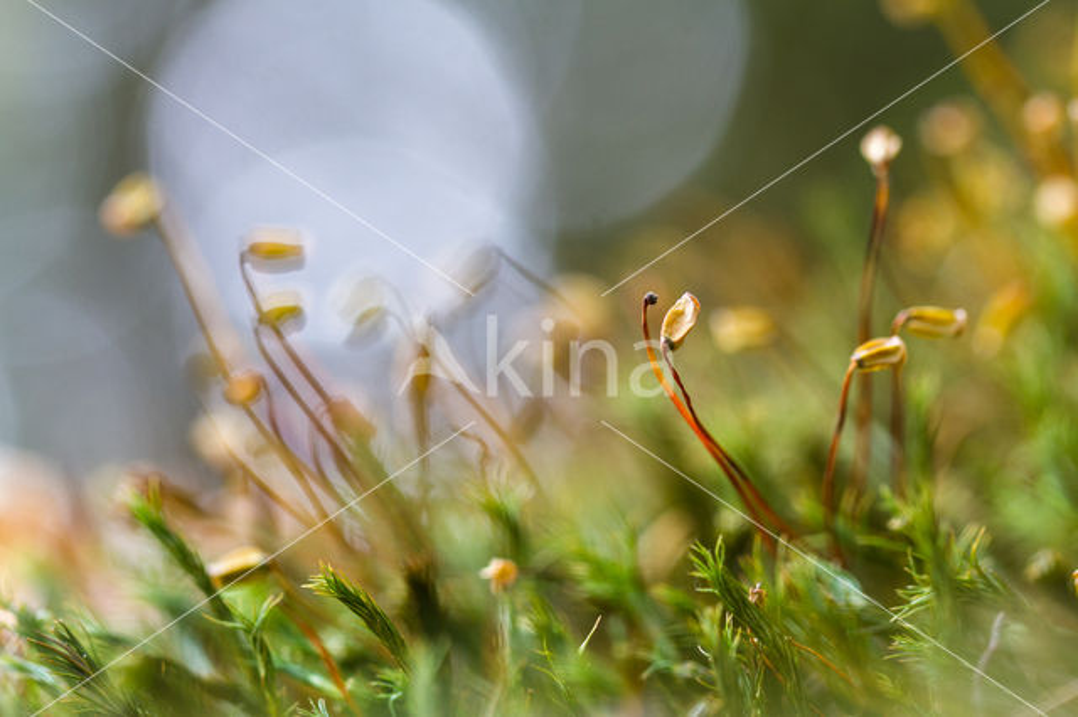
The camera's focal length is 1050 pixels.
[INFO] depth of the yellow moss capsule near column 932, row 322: 6.7 cm
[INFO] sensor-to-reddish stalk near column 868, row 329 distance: 7.2 cm
